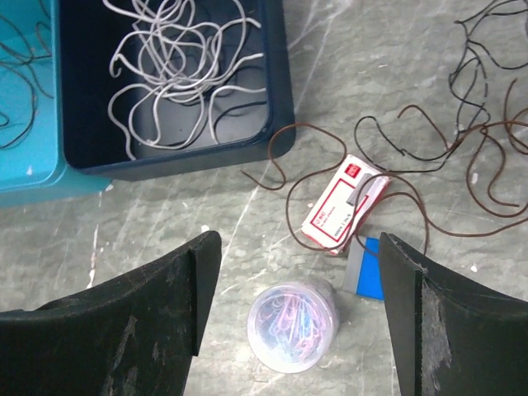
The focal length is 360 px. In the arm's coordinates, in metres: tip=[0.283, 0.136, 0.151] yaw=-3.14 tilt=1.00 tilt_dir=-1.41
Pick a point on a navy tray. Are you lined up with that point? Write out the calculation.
Navy tray: at (93, 30)
Going straight down, the gripper lands at: (344, 238)
Gap right in the image ≈ -0.232 m
Gap up in the image ≈ 0.192 m
Image right, in the arm's axes = (cos(yaw), sin(yaw)) = (cos(-3.14), sin(-3.14)) = (-1.000, -0.002)
Image up, in the arm's axes = (-sin(yaw), cos(yaw)) = (0.002, -1.000)
Move = gap right × image right + gap up × image up = -0.232 × (-1.000, -0.002) + 0.192 × (0.002, -1.000) = (0.232, -0.192) m
Goal = tip + move = (0.283, 0.136) + (0.232, -0.192) = (0.515, -0.056) m
Distance to move = √(0.232² + (-0.192)²) = 0.301 m
Lined up (within 0.02 m)? 0.301 ≥ 0.02, so no
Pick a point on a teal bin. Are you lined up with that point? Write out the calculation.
Teal bin: at (13, 169)
Going straight down, the gripper lands at: (344, 238)
Gap right in the image ≈ -0.351 m
Gap up in the image ≈ 0.071 m
Image right, in the arm's axes = (cos(yaw), sin(yaw)) = (cos(-3.14), sin(-3.14)) = (-1.000, -0.002)
Image up, in the arm's axes = (-sin(yaw), cos(yaw)) = (0.002, -1.000)
Move = gap right × image right + gap up × image up = -0.351 × (-1.000, -0.002) + 0.071 × (0.002, -1.000) = (0.351, -0.070) m
Goal = tip + move = (0.283, 0.136) + (0.351, -0.070) = (0.634, 0.066) m
Distance to move = √(0.351² + (-0.070)²) = 0.358 m
Lined up (within 0.02 m)? 0.358 ≥ 0.02, so no
